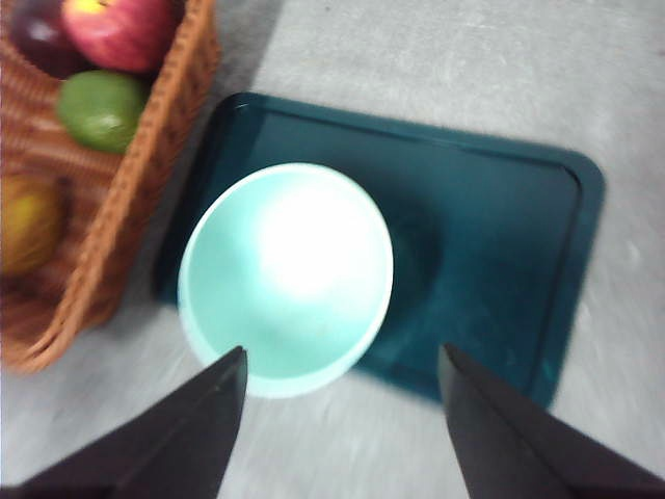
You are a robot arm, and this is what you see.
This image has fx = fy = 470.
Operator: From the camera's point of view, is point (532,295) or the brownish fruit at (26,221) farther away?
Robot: the brownish fruit at (26,221)
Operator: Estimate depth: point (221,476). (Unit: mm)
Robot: 106 mm
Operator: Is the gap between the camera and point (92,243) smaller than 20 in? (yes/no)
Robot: yes
